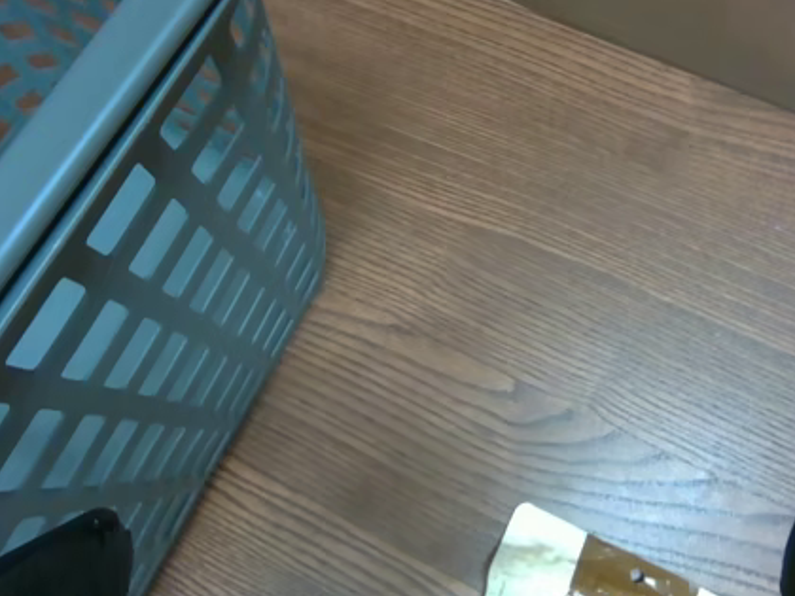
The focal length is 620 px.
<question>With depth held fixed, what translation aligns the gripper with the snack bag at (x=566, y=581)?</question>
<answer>Adjust 6.7cm right and 21.1cm down.</answer>
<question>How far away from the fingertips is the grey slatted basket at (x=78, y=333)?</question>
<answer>I estimate 13.8cm.</answer>
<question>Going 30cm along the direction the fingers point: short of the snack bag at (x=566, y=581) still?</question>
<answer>No.</answer>
